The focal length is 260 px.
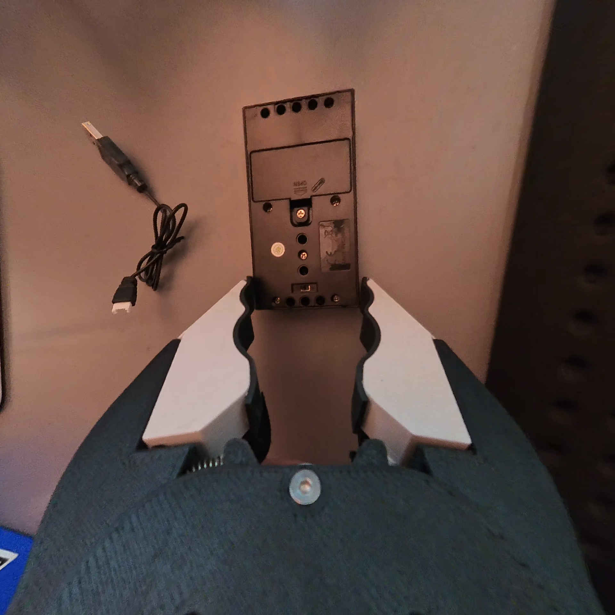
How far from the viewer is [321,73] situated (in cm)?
14.6

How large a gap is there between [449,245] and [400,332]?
80 millimetres

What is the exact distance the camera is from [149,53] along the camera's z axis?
0.529 feet

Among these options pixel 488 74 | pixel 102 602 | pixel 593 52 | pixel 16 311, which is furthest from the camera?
pixel 16 311

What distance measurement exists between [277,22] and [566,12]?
14.2 cm

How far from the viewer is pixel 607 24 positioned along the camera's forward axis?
10.9 centimetres

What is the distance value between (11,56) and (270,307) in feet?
0.832

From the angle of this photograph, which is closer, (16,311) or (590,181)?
(590,181)

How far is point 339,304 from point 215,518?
106 mm

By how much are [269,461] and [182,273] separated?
13.9 cm

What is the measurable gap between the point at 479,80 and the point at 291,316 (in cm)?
16.0

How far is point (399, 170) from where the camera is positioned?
144mm

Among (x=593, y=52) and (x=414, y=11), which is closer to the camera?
(x=593, y=52)

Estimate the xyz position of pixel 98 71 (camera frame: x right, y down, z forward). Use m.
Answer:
(-0.136, -0.154, 0.168)

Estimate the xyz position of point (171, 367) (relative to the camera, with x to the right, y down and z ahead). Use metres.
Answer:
(-0.042, 0.019, 0.080)

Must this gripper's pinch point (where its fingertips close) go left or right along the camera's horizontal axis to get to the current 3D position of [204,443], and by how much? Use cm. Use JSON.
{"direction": "left", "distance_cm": 2.5}

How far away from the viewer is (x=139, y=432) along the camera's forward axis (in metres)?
0.062

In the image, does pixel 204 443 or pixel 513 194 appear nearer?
pixel 204 443

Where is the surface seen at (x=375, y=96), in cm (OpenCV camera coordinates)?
(3.8, -11.6, 14.2)

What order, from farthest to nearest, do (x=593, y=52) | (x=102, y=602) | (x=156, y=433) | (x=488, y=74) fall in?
(x=488, y=74) → (x=593, y=52) → (x=156, y=433) → (x=102, y=602)

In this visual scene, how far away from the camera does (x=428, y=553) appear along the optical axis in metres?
0.041

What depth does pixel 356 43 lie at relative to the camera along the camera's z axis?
0.141 m

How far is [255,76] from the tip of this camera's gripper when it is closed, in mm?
125

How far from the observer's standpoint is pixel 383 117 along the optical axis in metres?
0.143

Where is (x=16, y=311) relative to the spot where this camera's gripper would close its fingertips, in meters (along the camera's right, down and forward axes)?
(-0.224, 0.019, 0.047)

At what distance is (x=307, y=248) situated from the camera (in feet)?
0.448

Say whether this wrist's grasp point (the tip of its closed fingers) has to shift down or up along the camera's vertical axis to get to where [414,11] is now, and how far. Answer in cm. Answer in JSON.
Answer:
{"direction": "up", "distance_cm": 14.0}
